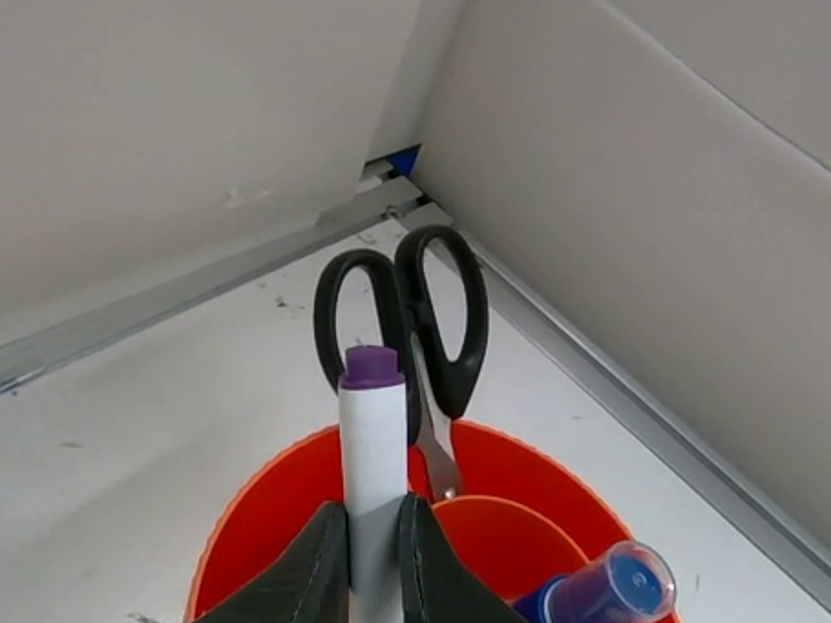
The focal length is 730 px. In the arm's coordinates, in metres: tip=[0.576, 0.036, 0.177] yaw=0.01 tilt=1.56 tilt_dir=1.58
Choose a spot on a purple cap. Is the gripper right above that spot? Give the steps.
Purple cap: at (373, 366)
Where the gripper would land: (378, 515)
Gap right in the picture ≈ -0.009 m
Gap up in the picture ≈ 0.016 m
Picture right, in the arm's axes = (cos(yaw), sin(yaw)) = (cos(0.01), sin(0.01)) = (1.000, 0.010)
Picture up, in the arm's axes = (-sin(yaw), cos(yaw)) = (-0.010, 1.000)
Move = gap right × picture right + gap up × picture up = -0.009 × (1.000, 0.010) + 0.016 × (-0.010, 1.000) = (-0.009, 0.016) m
New position = tip + move = (0.576, 0.036) + (-0.009, 0.016) = (0.567, 0.052) m
Length of the move = √((-0.009)² + 0.016²) = 0.018 m
Lined up (within 0.02 m)? 0.018 < 0.02, so yes
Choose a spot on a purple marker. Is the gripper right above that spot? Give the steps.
Purple marker: at (373, 402)
Where the gripper would land: (378, 515)
Gap right in the picture ≈ -0.008 m
Gap up in the picture ≈ 0.011 m
Picture right, in the arm's axes = (cos(yaw), sin(yaw)) = (cos(0.01), sin(0.01)) = (1.000, 0.010)
Picture up, in the arm's axes = (-sin(yaw), cos(yaw)) = (-0.010, 1.000)
Move = gap right × picture right + gap up × picture up = -0.008 × (1.000, 0.010) + 0.011 × (-0.010, 1.000) = (-0.008, 0.011) m
New position = tip + move = (0.576, 0.036) + (-0.008, 0.011) = (0.568, 0.047) m
Length of the move = √((-0.008)² + 0.011²) = 0.014 m
Lined up (within 0.02 m)? 0.014 < 0.02, so yes
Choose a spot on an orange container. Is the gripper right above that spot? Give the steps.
Orange container: at (276, 503)
Where the gripper would land: (378, 515)
Gap right in the picture ≈ -0.017 m
Gap up in the picture ≈ 0.036 m
Picture right, in the arm's axes = (cos(yaw), sin(yaw)) = (cos(0.01), sin(0.01)) = (1.000, 0.010)
Picture up, in the arm's axes = (-sin(yaw), cos(yaw)) = (-0.010, 1.000)
Move = gap right × picture right + gap up × picture up = -0.017 × (1.000, 0.010) + 0.036 × (-0.010, 1.000) = (-0.017, 0.036) m
New position = tip + move = (0.576, 0.036) + (-0.017, 0.036) = (0.559, 0.072) m
Length of the move = √((-0.017)² + 0.036²) = 0.040 m
Lined up (within 0.02 m)? 0.040 ≥ 0.02, so no
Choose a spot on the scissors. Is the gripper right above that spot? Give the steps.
Scissors: at (410, 329)
Where the gripper would land: (378, 515)
Gap right in the picture ≈ 0.014 m
Gap up in the picture ≈ 0.081 m
Picture right, in the arm's axes = (cos(yaw), sin(yaw)) = (cos(0.01), sin(0.01)) = (1.000, 0.010)
Picture up, in the arm's axes = (-sin(yaw), cos(yaw)) = (-0.010, 1.000)
Move = gap right × picture right + gap up × picture up = 0.014 × (1.000, 0.010) + 0.081 × (-0.010, 1.000) = (0.013, 0.081) m
New position = tip + move = (0.576, 0.036) + (0.013, 0.081) = (0.589, 0.117) m
Length of the move = √(0.013² + 0.081²) = 0.082 m
Lined up (within 0.02 m)? 0.082 ≥ 0.02, so no
